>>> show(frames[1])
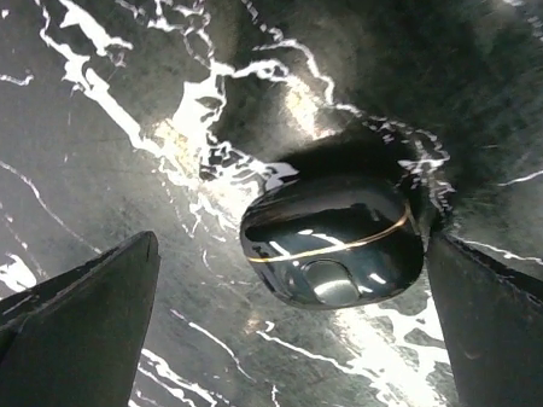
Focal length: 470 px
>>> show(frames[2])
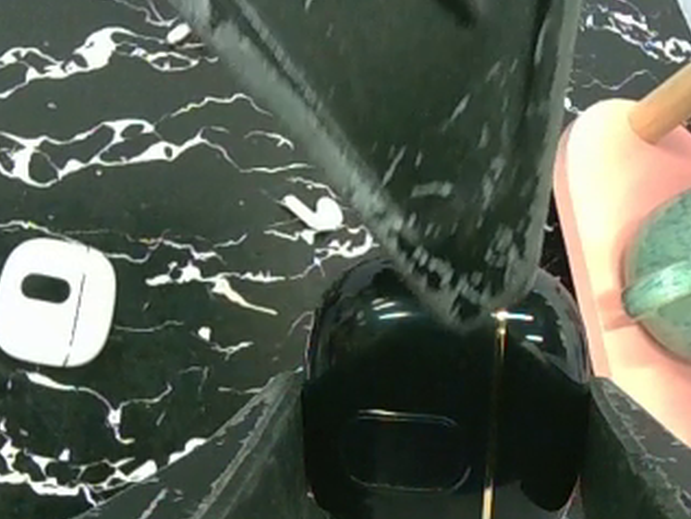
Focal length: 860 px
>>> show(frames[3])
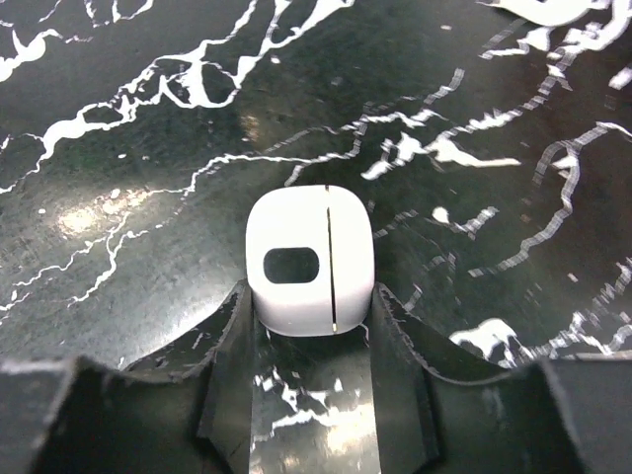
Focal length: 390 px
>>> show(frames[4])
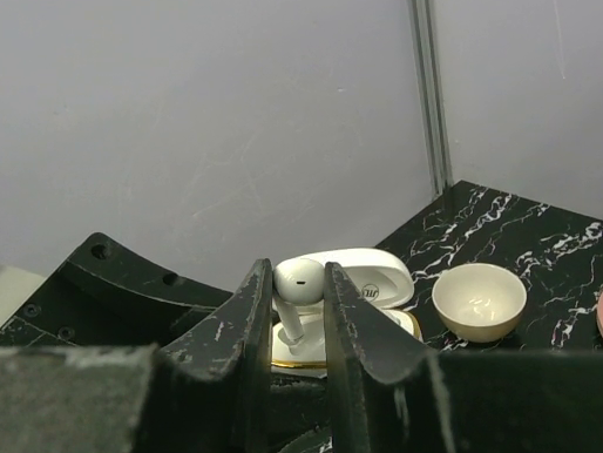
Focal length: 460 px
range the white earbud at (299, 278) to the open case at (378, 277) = 30 mm
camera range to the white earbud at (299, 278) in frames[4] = 140 mm
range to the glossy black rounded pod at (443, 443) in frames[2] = 126 mm
